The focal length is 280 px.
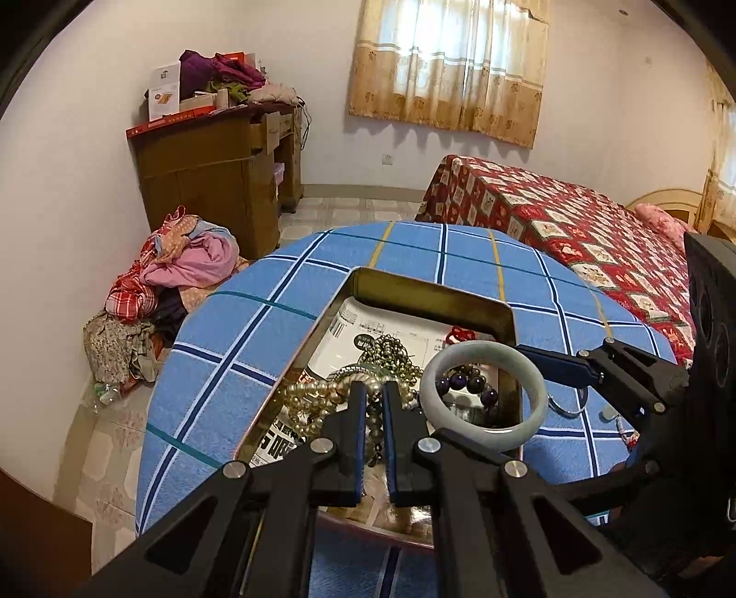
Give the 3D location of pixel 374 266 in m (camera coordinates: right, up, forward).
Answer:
(0.003, 0.058, 0.317)

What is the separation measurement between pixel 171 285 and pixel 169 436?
2.999 feet

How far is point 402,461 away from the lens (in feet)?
0.241

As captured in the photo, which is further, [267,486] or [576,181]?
[576,181]

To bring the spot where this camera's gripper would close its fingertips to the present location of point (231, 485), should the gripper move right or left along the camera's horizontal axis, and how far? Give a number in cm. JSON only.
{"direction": "left", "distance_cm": 3.5}

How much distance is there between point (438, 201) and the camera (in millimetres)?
1331

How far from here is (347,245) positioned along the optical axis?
342 mm

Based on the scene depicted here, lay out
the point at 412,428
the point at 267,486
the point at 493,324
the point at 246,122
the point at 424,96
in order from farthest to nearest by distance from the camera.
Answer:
the point at 424,96 → the point at 246,122 → the point at 493,324 → the point at 412,428 → the point at 267,486

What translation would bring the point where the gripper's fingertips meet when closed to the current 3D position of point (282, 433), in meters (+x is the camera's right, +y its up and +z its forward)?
(-0.056, -0.039, 0.032)

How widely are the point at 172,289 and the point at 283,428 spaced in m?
0.989

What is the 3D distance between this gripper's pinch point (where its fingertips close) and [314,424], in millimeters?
51

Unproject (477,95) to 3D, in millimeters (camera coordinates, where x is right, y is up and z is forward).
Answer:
(763, 1592, 1465)

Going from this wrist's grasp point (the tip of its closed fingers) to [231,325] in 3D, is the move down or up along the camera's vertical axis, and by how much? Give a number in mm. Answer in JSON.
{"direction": "up", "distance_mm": 27}

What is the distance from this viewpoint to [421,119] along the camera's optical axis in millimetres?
1635

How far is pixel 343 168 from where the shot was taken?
196.1 centimetres

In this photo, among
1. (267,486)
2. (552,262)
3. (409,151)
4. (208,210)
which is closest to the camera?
(267,486)

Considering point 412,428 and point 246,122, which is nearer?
point 412,428

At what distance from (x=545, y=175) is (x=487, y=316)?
2.518 metres

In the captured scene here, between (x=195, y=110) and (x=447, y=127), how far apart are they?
167.1 centimetres

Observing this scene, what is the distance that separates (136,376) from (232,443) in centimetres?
94.9

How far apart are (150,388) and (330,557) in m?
1.024

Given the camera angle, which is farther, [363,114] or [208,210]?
[363,114]

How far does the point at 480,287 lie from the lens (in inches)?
12.15

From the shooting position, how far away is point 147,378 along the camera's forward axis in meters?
0.759

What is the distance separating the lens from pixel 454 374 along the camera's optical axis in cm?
19.5

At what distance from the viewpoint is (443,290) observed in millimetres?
239

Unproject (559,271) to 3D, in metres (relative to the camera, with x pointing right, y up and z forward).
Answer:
(0.282, 0.069, 0.352)
